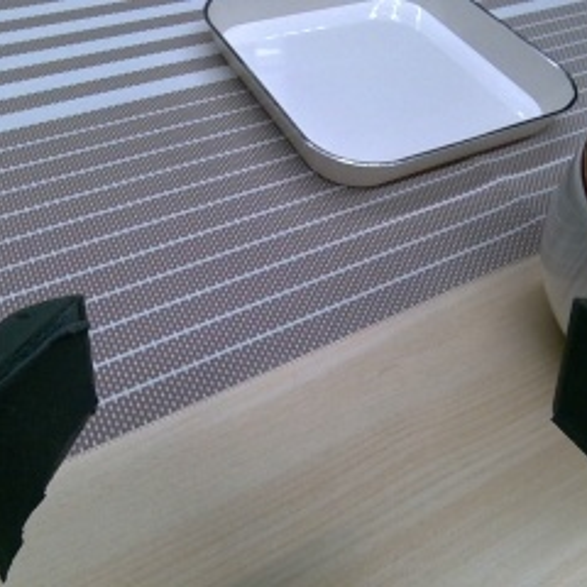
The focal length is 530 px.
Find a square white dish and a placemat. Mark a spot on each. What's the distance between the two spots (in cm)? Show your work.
Square white dish: at (397, 84), depth ≈ 27.4 cm
Placemat: at (130, 191), depth ≈ 21.7 cm
Gap across the image ≈ 13.9 cm
Depth gap = 27.4 - 21.7 = 5.7 cm
Distance = √(gap across the image² + depth gap²) = √(13.9² + 5.7²) = 15.0 cm
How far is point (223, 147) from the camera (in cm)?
23.8
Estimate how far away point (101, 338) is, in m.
0.178
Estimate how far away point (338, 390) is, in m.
0.176
